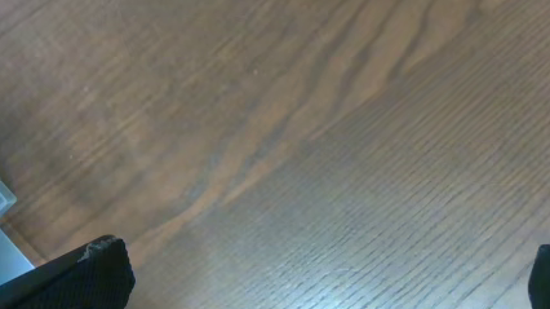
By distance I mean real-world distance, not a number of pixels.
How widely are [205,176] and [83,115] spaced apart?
0.099 meters

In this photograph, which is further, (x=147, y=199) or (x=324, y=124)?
(x=147, y=199)

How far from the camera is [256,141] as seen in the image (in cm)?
29.3

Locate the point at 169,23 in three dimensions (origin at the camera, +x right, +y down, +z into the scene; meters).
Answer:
(-0.073, -0.092, 0.298)

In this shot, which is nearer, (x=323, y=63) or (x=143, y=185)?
(x=323, y=63)

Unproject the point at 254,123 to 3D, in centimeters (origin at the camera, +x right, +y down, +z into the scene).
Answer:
(-1.3, -2.2, 29.2)

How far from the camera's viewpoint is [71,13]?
0.310m

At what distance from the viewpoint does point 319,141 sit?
0.286 meters

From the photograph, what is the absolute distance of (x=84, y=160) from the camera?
0.315 m

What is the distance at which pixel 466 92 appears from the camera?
0.874ft

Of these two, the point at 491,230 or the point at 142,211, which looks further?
the point at 142,211

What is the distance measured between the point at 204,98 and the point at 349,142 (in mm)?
105

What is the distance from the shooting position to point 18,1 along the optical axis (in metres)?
0.316

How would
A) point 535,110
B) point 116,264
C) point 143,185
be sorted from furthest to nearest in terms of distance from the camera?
point 143,185
point 535,110
point 116,264

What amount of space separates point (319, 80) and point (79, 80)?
17.2 cm

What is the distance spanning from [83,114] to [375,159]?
209 millimetres

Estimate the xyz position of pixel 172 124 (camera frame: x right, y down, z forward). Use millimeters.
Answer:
(-71, -21, 303)

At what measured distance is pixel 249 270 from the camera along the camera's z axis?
0.300 m

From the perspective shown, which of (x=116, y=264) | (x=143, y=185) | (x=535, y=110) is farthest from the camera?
(x=143, y=185)

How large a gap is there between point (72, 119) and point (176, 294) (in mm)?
144

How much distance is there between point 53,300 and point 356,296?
240 mm

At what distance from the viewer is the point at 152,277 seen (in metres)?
0.312

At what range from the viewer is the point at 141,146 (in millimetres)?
307
